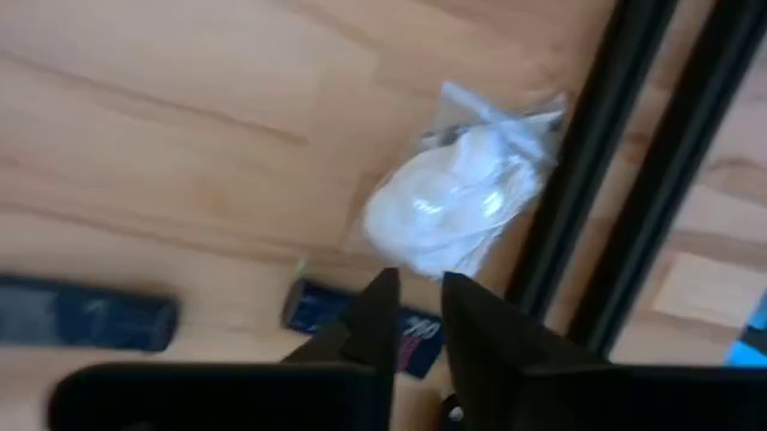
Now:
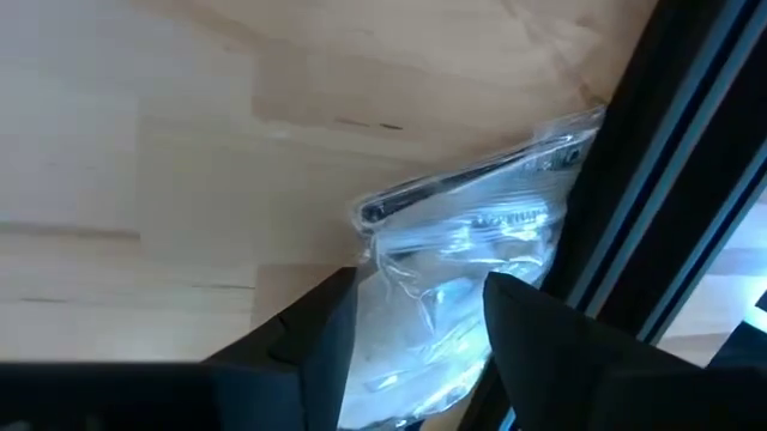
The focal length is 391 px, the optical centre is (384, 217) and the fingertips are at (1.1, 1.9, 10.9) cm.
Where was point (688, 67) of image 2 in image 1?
[616, 82]
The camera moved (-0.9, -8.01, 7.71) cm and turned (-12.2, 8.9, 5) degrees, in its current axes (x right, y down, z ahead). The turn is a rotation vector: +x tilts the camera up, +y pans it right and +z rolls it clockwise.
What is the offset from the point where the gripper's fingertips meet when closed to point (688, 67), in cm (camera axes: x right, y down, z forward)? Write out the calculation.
In image 1: (616, 82)
Lens distortion: small
Corrected for the turn = (616, 82) rotated by (12.2, -8.9, -5) degrees = (543, -24)
Disparity in x = 543 − 688 = -145 px
Pixels from centre = 543 − 384 = 159 px
Depth = (focal length × move right − pixels from centre × move ahead) ÷ disparity = (391 × (-0.9) − 159 × 7.71) ÷ (-145) = (-351.9 − 1225.89) ÷ (-145) = -1577.79 ÷ (-145) = 10.9 cm
Right of the camera = (x − centre x) × depth ÷ focal length = (688 − 384) × 10.9 ÷ 391 = 8.5 cm
Down from the camera = (y − centre y) × depth ÷ focal length = (67 − 217) × 10.9 ÷ 391 = -4.2 cm
From the fingertips = (right, down, depth) − fingertips = (8.5, -4.2, 10.9) − (1.1, 1.9, 10.9) = (7.4, -6.1, 0.0) cm
Would closing now pinch that exact spot? no
